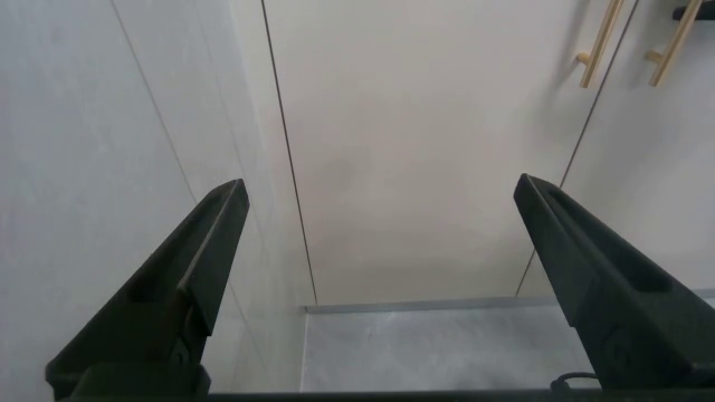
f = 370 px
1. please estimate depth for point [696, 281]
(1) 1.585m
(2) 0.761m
2
